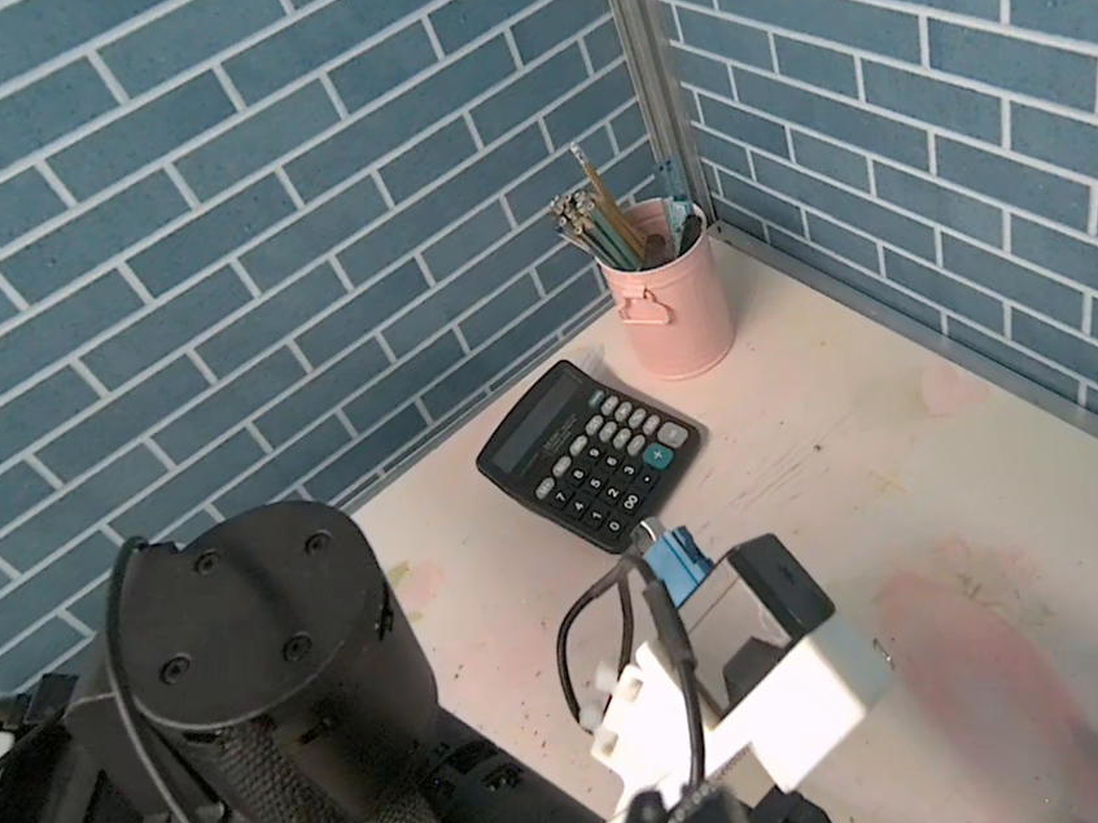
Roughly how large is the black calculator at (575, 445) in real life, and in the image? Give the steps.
Actual span ~ 14.8 cm
Opposite edges: (510, 410), (666, 496)
Span in the image = sqrt((666 - 510)**2 + (496 - 410)**2) = 178 px
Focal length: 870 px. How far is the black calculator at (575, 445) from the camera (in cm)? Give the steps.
Distance = focal length * actual span / span in the image = 870 * 14.8 / 178 = 72.3 cm
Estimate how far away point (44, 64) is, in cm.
55.3
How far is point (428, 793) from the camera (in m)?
0.24
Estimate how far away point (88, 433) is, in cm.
65.7
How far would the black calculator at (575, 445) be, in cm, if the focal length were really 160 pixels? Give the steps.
Distance = focal length * actual span / span in the image = 160 * 14.8 / 178 = 13.3 cm
